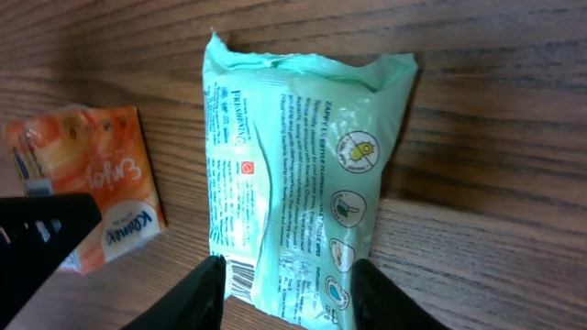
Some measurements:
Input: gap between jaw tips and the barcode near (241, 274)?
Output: About 0.052 m
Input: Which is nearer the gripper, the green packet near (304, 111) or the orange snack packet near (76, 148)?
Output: The green packet
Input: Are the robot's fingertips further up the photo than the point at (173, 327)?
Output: Yes
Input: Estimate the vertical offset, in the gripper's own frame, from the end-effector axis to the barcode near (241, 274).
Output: Down 0.033 m
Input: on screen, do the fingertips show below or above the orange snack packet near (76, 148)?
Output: Below
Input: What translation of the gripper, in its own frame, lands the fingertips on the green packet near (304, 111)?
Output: Right 0.004 m, up 0.047 m, forward 0.019 m
